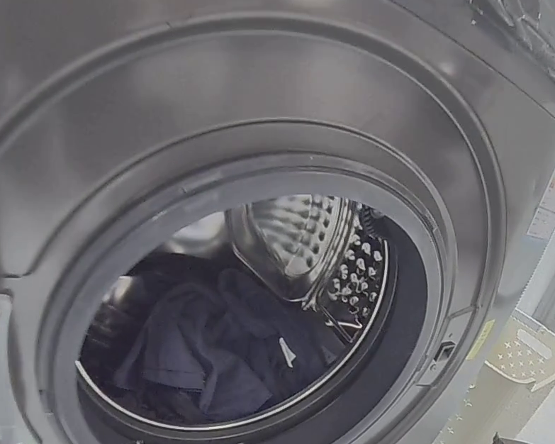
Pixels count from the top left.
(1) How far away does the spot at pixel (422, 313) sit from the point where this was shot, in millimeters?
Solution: About 296mm
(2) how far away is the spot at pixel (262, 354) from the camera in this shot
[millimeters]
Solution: About 430mm
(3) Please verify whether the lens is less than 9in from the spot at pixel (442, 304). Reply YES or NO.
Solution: NO
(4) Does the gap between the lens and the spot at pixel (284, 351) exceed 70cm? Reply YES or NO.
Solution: NO
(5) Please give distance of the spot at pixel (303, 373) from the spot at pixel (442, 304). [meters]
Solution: About 0.198m
